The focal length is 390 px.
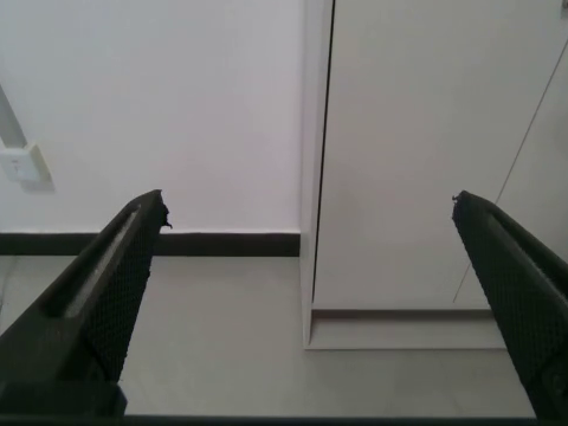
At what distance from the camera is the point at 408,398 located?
635mm

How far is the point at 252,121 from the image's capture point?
2.199 feet

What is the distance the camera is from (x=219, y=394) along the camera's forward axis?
63.4 centimetres

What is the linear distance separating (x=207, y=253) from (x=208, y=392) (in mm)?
294

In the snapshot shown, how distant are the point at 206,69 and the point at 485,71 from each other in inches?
16.28

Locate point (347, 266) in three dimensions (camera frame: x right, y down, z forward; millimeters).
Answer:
(87, 75, 541)

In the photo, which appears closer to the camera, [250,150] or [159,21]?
[159,21]

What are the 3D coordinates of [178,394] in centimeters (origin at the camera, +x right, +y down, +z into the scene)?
(-17.8, 30.4, 63.3)

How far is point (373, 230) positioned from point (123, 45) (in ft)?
1.55

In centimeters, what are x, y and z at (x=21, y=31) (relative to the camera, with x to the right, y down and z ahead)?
(-40.3, -27.9, 57.9)

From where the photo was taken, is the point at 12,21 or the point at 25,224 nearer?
the point at 12,21

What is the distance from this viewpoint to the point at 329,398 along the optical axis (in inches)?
24.92

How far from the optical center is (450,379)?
65.9 cm

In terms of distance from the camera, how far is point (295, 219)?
2.620ft

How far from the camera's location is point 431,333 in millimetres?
701

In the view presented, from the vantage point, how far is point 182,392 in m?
0.64

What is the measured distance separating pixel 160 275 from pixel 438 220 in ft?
1.87

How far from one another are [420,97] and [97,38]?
494 mm

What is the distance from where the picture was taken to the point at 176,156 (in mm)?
709

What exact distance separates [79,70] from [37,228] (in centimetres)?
37.7
